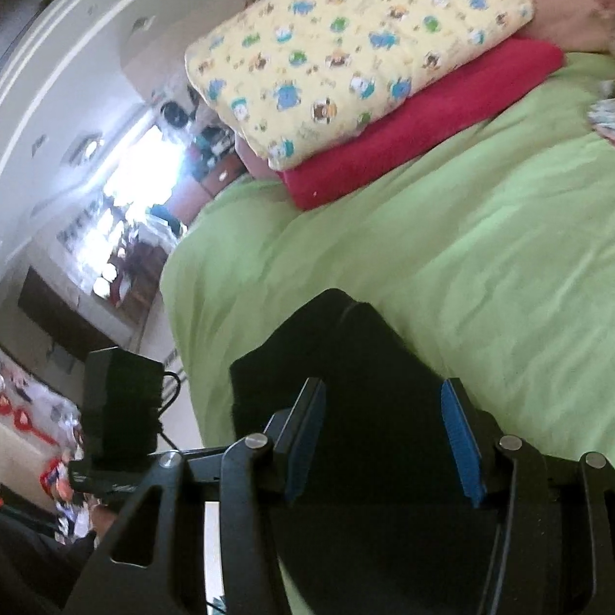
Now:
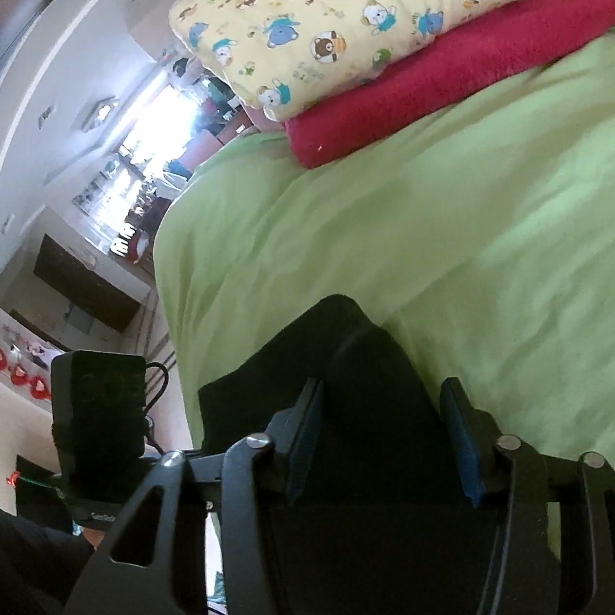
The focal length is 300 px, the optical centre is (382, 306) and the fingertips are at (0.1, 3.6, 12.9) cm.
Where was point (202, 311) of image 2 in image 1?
[216, 326]
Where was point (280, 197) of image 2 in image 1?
[283, 232]
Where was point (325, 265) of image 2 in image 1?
[326, 279]
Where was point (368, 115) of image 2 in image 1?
[353, 166]
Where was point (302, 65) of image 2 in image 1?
[304, 125]
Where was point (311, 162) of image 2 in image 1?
[308, 205]
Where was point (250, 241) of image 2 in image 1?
[259, 267]
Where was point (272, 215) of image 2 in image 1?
[277, 246]
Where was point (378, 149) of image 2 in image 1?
[362, 194]
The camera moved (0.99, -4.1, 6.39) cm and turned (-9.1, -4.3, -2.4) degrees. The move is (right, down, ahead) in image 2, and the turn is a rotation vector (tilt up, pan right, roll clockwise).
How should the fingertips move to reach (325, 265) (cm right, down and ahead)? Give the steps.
In image 1: (326, 279)
Lens distortion: small
Corrected for the turn = (326, 279) rotated by (9.1, 4.3, 2.4) degrees = (350, 229)
Shift in y = 229 - 265 = -36 px
Pixels from centre = 229 - 306 = -77 px
Depth = (focal length * move down - pixels from centre * move ahead) / shift = (300 * (-4.1) - (-77) * 6.39) / (-36) = (-1230 - (-492.03)) / (-36) = -737.97 / (-36) = 20.5 cm
Right of the camera = (x - centre x) * depth / focal length = (325 - 382) * 20.5 / 300 = -3.9 cm
Down from the camera = (y - centre y) * depth / focal length = (265 - 306) * 20.5 / 300 = -2.8 cm
Offset = (right, down, depth) - fingertips = (-3.9, -2.8, 20.5) - (0.1, 3.6, 12.9) = (-4.0, -6.4, 7.6) cm
Between the fingers? no
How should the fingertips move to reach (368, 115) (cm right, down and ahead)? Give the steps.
In image 1: (353, 166)
Lens distortion: large, but it has little effect on this depth
Corrected for the turn = (353, 166) rotated by (9.1, 4.3, 2.4) degrees = (381, 103)
Shift in x = 381 - 368 = 13 px
Pixels from centre = 381 - 382 = -1 px
Depth = (focal length * move right - pixels from centre * move ahead) / shift = (300 * 0.99 - (-1) * 6.39) / 13 = (297 - (-6.39)) / 13 = 303.39 / 13 = 23.3 cm
Right of the camera: about -1.3 cm
Down from the camera: about -17.4 cm
Offset = (right, down, depth) - fingertips = (-1.3, -17.4, 23.3) - (0.1, 3.6, 12.9) = (-1.4, -21.0, 10.4) cm
Between the fingers? no
